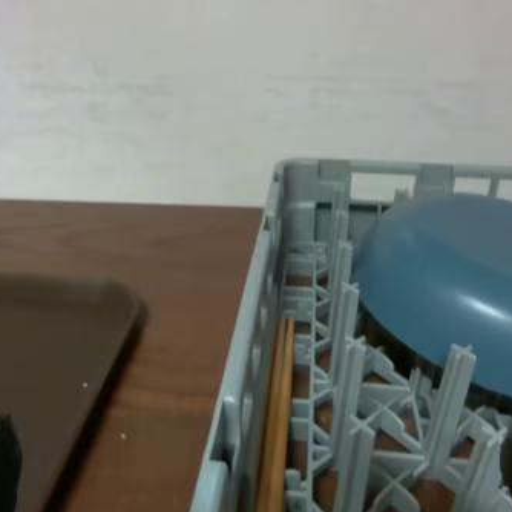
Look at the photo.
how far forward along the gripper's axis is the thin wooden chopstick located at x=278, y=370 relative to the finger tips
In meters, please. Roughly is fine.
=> 0.20 meters
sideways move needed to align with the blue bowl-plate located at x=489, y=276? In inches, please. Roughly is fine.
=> right: 5 inches
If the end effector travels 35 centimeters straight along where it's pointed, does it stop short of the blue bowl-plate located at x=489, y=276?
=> no
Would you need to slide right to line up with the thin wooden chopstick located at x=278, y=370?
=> yes
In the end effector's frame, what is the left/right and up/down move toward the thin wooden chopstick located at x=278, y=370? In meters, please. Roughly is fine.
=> right: 0.01 meters / down: 0.12 meters
